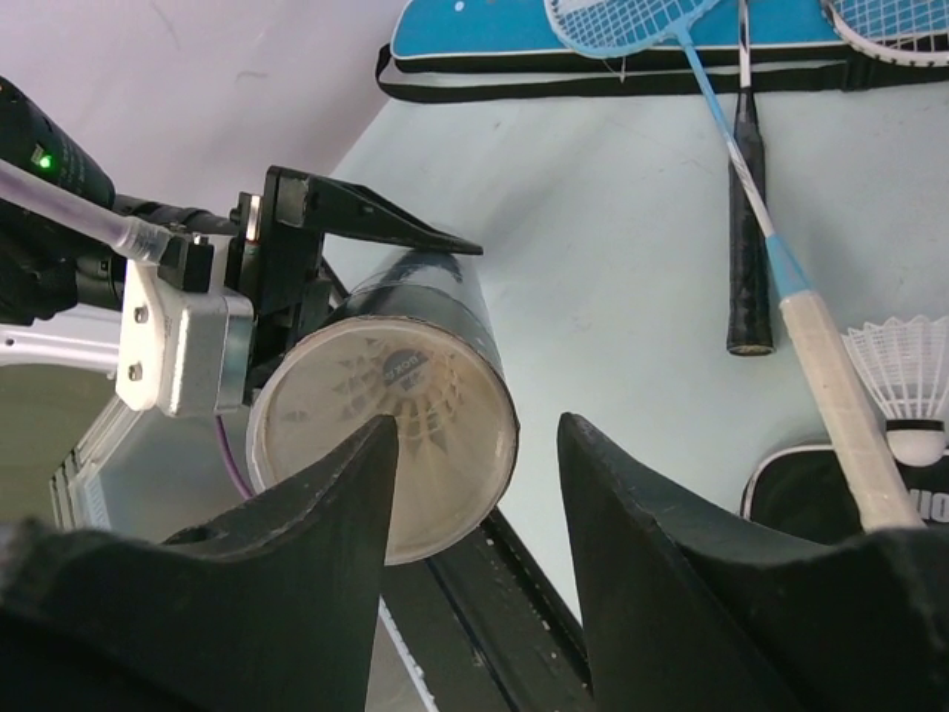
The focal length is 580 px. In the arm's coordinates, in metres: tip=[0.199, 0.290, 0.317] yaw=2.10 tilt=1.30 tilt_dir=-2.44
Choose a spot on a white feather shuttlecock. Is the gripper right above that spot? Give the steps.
White feather shuttlecock: at (897, 356)
Going straight down, the gripper lands at: (482, 426)
Gap right in the picture ~ 0.116 m
Gap up in the picture ~ 0.074 m
Picture right, in the arm's axes = (cos(yaw), sin(yaw)) = (cos(2.10), sin(2.10)) = (-0.505, 0.863)
Picture up, in the arm's axes = (-sin(yaw), cos(yaw)) = (-0.863, -0.505)
Move = gap right * picture right + gap up * picture up = 0.116 * (-0.505, 0.863) + 0.074 * (-0.863, -0.505) = (-0.122, 0.063) m
New position = tip + move = (0.199, 0.290) + (-0.122, 0.063) = (0.077, 0.353) m
Distance to move = sqrt((-0.122)**2 + 0.063**2) = 0.137 m
Lined up (within 0.02 m)? 0.137 >= 0.02, so no
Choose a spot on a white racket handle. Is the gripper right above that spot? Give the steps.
White racket handle: at (868, 466)
Going straight down, the gripper lands at: (482, 426)
Gap right in the picture ~ 0.091 m
Gap up in the picture ~ 0.019 m, after correcting for the viewing angle (in raw pixels, the point is below the landing spot)
Picture right, in the arm's axes = (cos(yaw), sin(yaw)) = (cos(2.10), sin(2.10)) = (-0.505, 0.863)
Picture up, in the arm's axes = (-sin(yaw), cos(yaw)) = (-0.863, -0.505)
Move = gap right * picture right + gap up * picture up = 0.091 * (-0.505, 0.863) + 0.019 * (-0.863, -0.505) = (-0.062, 0.069) m
New position = tip + move = (0.199, 0.290) + (-0.062, 0.069) = (0.137, 0.359) m
Distance to move = sqrt((-0.062)**2 + 0.069**2) = 0.093 m
Lined up (within 0.02 m)? 0.093 >= 0.02, so no
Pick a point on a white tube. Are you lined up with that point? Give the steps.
White tube: at (140, 241)
Going straight down, the gripper lands at: (482, 426)
Gap right in the picture ~ -0.087 m
Gap up in the picture ~ 0.058 m
Picture right, in the arm's axes = (cos(yaw), sin(yaw)) = (cos(2.10), sin(2.10)) = (-0.505, 0.863)
Picture up, in the arm's axes = (-sin(yaw), cos(yaw)) = (-0.863, -0.505)
Move = gap right * picture right + gap up * picture up = -0.087 * (-0.505, 0.863) + 0.058 * (-0.863, -0.505) = (-0.006, -0.104) m
New position = tip + move = (0.199, 0.290) + (-0.006, -0.104) = (0.193, 0.186) m
Distance to move = sqrt((-0.006)**2 + (-0.104)**2) = 0.104 m
Lined up (within 0.02 m)? 0.104 >= 0.02, so no
